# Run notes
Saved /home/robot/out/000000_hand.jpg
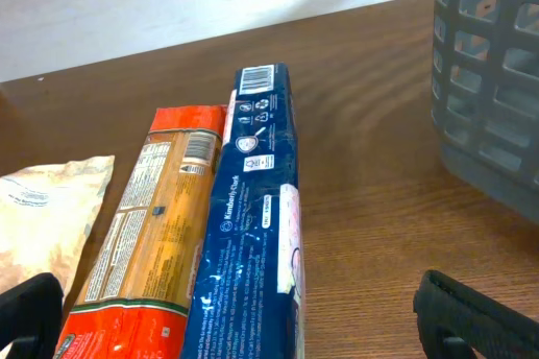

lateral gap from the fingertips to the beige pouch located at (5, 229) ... 23 cm to the left
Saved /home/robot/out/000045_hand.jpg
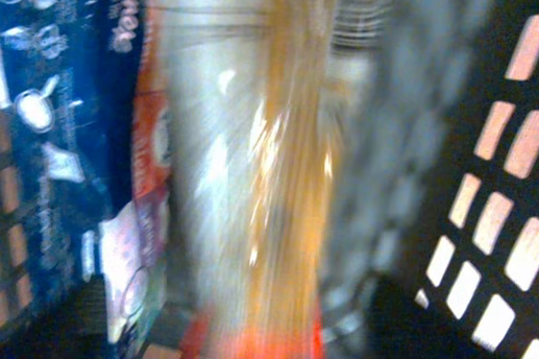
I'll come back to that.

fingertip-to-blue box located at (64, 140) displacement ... 8 cm to the left, then 2 cm up, then 6 cm forward
